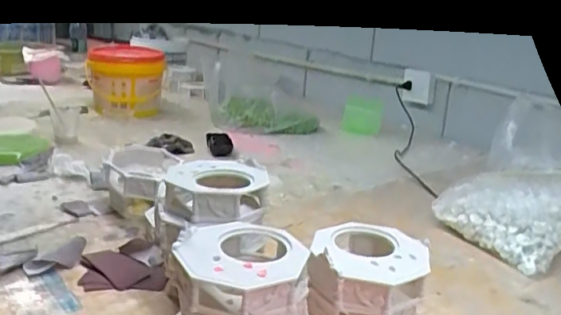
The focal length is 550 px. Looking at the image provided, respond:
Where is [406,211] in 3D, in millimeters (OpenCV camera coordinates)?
(208, 88, 900)

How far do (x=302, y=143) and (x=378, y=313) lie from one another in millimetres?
812

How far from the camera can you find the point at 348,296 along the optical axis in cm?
51.3

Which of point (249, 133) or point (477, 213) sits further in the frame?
point (249, 133)

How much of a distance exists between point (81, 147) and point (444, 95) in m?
0.93

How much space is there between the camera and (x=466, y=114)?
1453 mm

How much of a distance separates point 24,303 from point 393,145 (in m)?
0.99

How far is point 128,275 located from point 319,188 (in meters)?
0.41

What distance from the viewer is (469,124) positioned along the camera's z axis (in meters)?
1.45

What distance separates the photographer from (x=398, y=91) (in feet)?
4.99

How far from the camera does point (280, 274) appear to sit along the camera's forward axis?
0.47 metres

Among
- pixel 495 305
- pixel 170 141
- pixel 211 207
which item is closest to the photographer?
pixel 211 207

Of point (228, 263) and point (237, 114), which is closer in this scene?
point (228, 263)

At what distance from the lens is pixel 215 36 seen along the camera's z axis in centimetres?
228.5

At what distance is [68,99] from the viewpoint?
1.64 m

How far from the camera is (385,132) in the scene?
4.879 ft

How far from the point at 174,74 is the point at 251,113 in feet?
1.26

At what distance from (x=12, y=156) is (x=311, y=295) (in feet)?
2.38

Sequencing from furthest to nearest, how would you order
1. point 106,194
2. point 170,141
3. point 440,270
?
point 170,141 > point 106,194 > point 440,270

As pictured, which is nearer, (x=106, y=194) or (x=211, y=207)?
(x=211, y=207)

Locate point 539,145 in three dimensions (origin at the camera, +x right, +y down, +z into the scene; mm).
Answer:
(401, -18, 846)

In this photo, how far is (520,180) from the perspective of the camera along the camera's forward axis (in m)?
0.81

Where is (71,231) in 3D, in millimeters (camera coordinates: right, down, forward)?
(-283, 101, 742)
